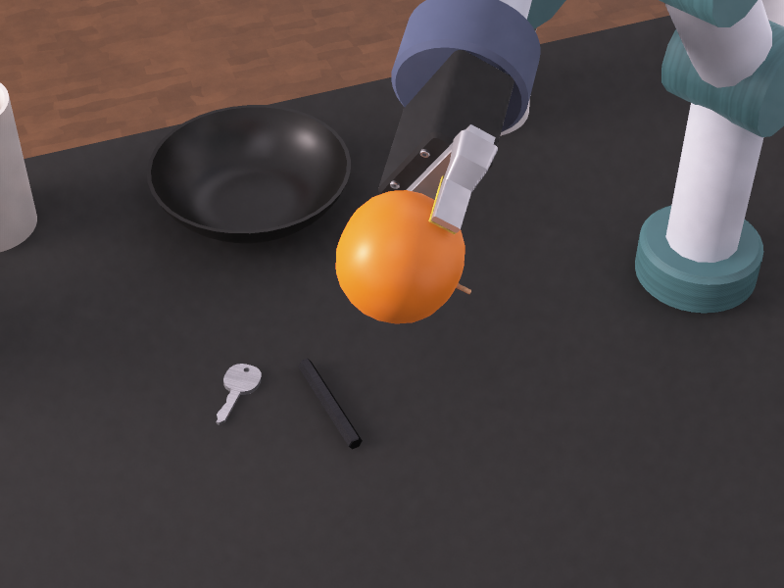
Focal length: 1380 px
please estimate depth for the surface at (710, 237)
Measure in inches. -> 36.9 inches
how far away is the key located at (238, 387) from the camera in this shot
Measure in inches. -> 35.9 inches
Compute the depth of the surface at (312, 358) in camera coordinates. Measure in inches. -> 36.8 inches
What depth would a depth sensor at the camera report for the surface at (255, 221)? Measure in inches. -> 40.5 inches
